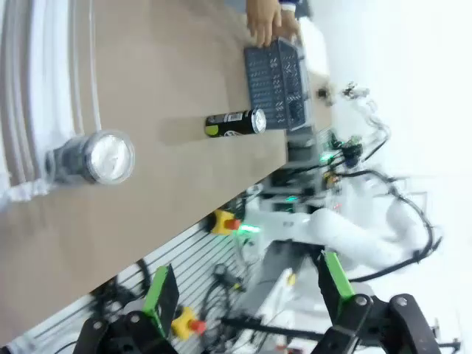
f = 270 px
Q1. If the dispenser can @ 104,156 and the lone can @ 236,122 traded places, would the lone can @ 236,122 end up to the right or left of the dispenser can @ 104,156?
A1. left

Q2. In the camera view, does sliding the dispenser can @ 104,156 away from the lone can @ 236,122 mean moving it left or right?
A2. left

